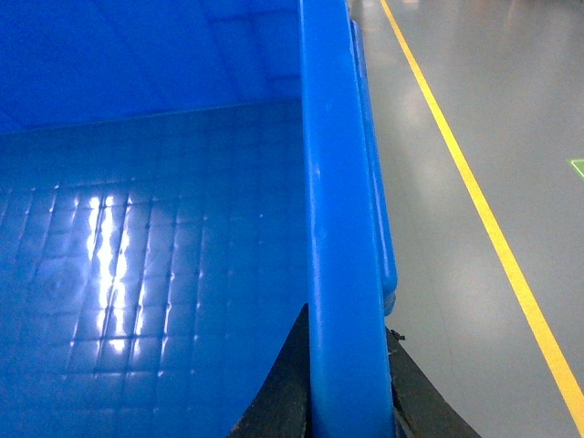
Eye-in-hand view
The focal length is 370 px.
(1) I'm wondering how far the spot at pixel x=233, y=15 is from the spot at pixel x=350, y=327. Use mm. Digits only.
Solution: 214
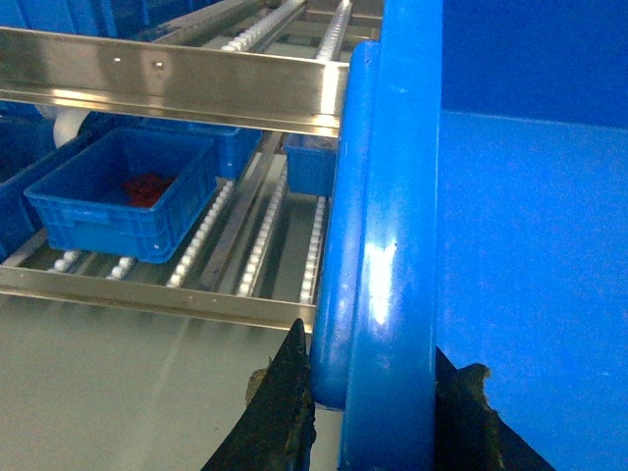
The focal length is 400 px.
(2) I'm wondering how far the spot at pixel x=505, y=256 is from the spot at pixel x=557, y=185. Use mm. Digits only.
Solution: 66
